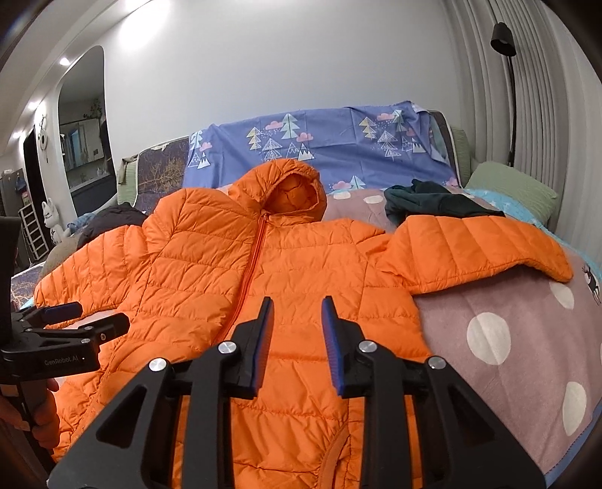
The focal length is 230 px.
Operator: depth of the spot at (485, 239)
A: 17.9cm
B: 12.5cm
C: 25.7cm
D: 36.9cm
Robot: C: 25.7cm
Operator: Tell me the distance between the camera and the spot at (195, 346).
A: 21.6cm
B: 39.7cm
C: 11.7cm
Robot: A: 21.6cm
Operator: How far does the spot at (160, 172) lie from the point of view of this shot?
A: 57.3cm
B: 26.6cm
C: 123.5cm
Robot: C: 123.5cm
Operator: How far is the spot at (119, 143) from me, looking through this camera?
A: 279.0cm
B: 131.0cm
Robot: B: 131.0cm
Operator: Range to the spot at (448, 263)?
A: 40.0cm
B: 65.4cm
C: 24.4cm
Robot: C: 24.4cm
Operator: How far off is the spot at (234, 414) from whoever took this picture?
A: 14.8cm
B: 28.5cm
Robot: A: 14.8cm
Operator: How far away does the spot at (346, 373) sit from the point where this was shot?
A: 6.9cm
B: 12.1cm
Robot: A: 6.9cm
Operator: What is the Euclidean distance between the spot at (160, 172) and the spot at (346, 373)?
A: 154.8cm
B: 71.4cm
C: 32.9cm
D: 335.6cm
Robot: A: 154.8cm
